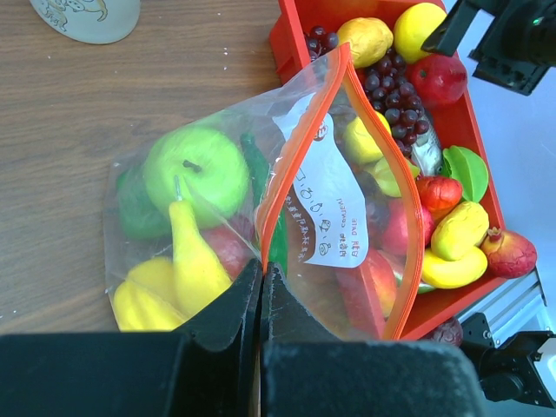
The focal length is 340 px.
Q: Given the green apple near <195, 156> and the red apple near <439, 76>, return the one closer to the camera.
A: The green apple is nearer the lens.
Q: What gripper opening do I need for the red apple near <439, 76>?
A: roughly 0.073m
